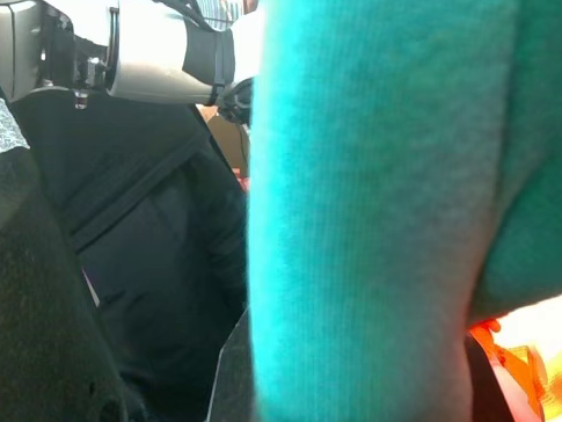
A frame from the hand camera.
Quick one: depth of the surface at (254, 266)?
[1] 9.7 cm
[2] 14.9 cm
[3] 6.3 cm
3
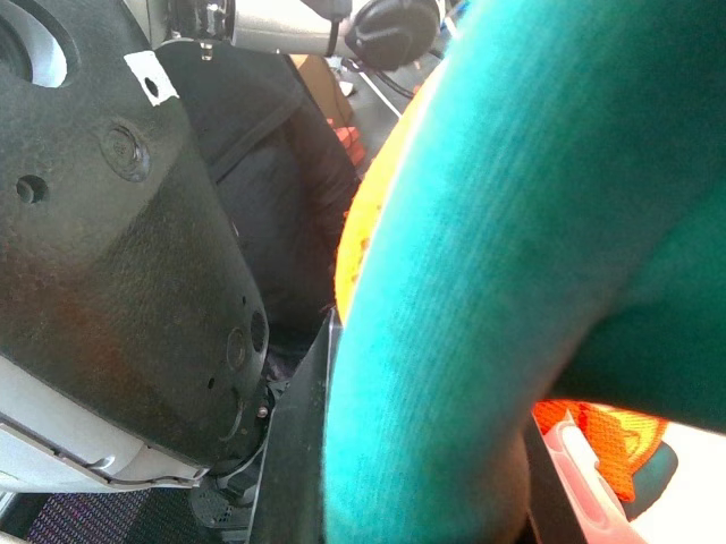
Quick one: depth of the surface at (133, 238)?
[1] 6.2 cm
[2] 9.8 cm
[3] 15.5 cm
3
